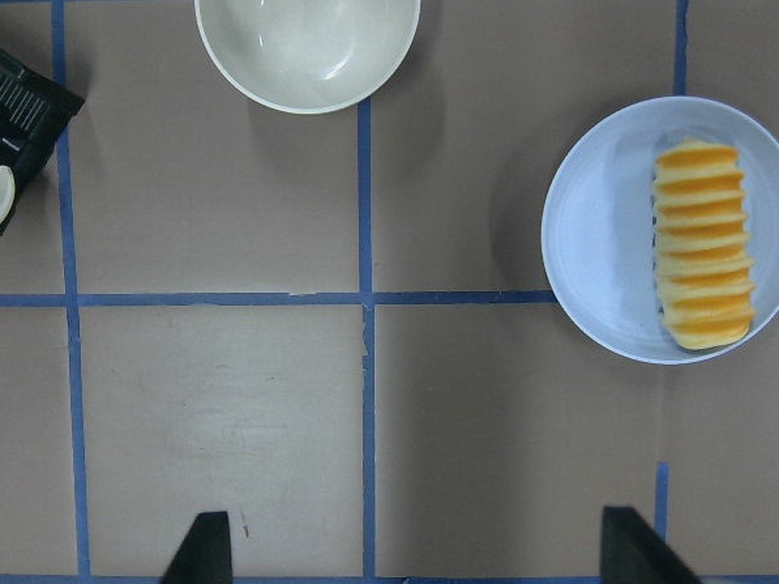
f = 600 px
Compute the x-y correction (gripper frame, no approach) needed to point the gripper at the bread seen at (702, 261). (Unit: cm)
Right 22.9 centimetres, up 5.8 centimetres

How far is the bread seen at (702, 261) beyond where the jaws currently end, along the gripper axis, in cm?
27.8 centimetres

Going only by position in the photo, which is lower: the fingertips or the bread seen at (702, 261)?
The fingertips

